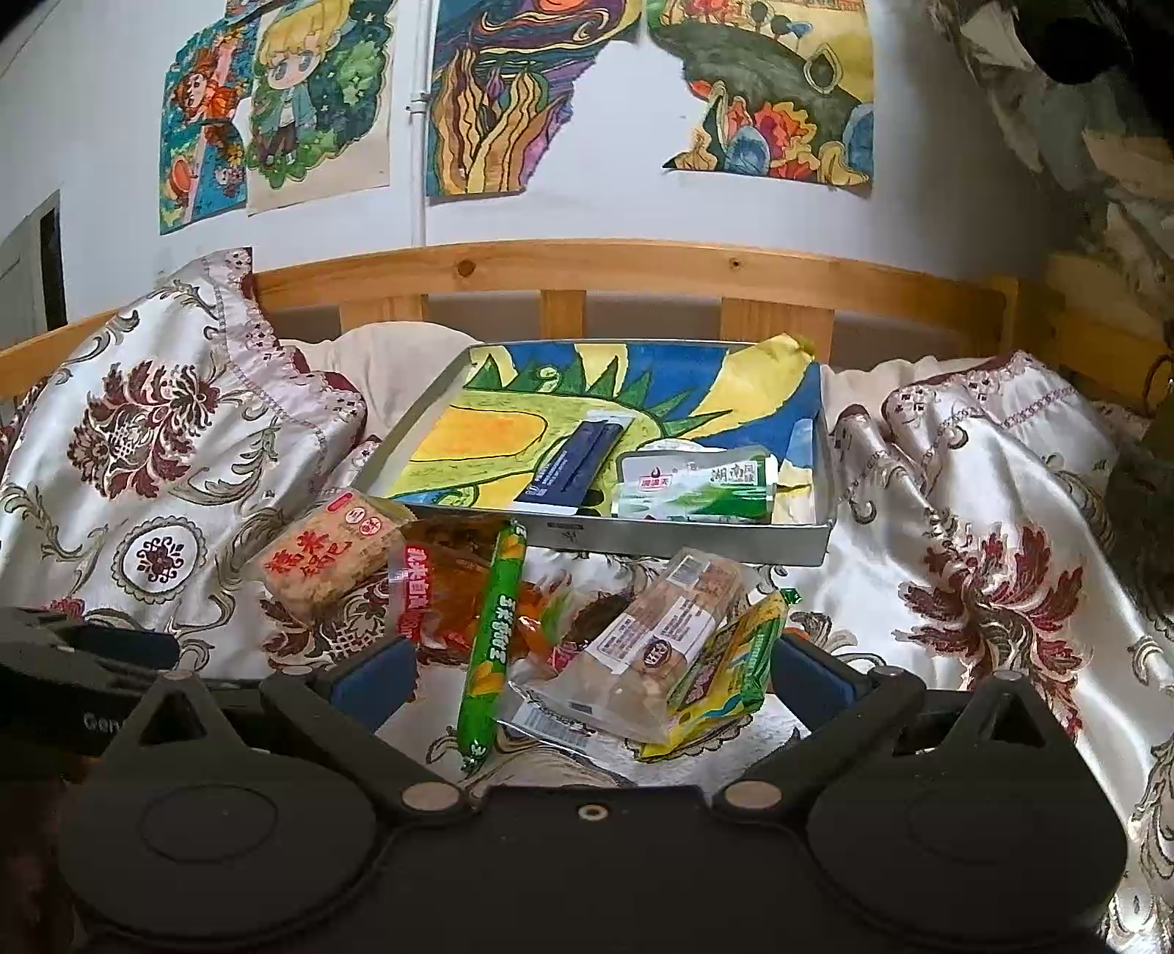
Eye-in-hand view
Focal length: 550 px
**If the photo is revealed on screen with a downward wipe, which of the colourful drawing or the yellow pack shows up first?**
the colourful drawing

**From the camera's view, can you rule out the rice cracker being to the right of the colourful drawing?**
yes

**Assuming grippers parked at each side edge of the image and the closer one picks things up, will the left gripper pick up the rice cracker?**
yes

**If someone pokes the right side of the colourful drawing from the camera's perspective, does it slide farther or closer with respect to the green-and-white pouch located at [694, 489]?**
farther

